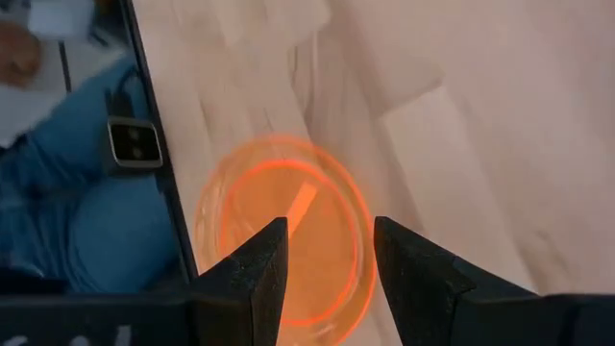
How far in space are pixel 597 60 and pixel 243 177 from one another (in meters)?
0.215

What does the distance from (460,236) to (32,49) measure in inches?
116.57

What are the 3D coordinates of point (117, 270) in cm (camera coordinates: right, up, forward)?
(-28.4, -14.4, 46.8)

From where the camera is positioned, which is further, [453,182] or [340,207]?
[340,207]

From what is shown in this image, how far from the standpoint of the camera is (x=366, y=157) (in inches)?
7.73

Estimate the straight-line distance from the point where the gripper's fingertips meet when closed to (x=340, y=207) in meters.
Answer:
0.093

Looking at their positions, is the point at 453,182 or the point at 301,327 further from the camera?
the point at 301,327

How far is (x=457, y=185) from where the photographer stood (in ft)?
0.559

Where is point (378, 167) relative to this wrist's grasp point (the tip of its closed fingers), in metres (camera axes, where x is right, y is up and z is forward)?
(0.035, 0.023, 0.084)

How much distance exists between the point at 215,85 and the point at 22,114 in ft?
9.509

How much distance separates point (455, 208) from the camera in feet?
0.561

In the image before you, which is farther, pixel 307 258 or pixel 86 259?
pixel 86 259

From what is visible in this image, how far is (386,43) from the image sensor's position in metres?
0.191

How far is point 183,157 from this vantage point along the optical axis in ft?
0.916

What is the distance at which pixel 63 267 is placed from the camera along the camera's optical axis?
505 millimetres

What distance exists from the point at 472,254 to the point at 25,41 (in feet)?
9.756

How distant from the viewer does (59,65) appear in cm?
206.9

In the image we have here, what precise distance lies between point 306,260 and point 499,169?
129 millimetres

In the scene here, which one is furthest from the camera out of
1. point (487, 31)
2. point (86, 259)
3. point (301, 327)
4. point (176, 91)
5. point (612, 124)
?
point (86, 259)

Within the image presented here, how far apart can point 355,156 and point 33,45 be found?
114.09 inches

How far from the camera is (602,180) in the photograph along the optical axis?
0.463 feet

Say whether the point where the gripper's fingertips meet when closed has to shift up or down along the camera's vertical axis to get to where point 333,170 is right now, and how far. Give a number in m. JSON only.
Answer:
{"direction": "up", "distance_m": 0.022}

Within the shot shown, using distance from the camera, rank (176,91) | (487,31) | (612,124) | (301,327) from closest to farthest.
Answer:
(612,124)
(487,31)
(301,327)
(176,91)

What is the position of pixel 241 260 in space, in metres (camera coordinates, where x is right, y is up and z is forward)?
(-0.014, -0.019, 0.071)

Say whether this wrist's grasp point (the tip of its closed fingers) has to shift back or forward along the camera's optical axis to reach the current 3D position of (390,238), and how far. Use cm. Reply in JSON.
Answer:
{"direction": "back", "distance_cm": 2.1}

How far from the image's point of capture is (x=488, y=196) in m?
0.163

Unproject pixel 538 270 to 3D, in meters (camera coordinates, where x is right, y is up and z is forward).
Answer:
(0.115, -0.047, 0.152)
